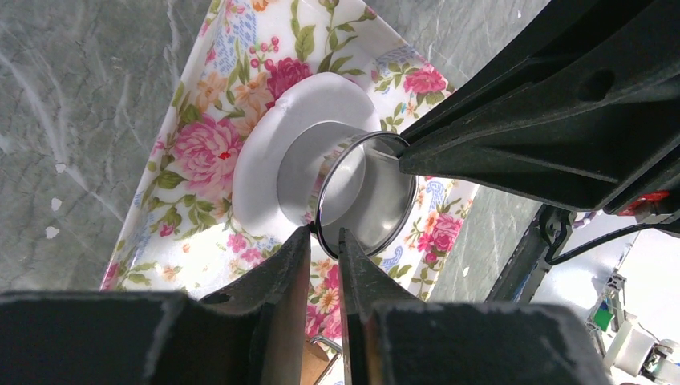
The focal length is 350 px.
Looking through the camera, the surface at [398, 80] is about 7.8 inches away.
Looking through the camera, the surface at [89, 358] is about 1.2 inches away.
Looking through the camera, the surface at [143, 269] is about 5.7 inches away.
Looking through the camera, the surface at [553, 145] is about 4.9 inches away.
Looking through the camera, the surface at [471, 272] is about 13.1 inches away.
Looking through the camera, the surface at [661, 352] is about 33.5 inches away.
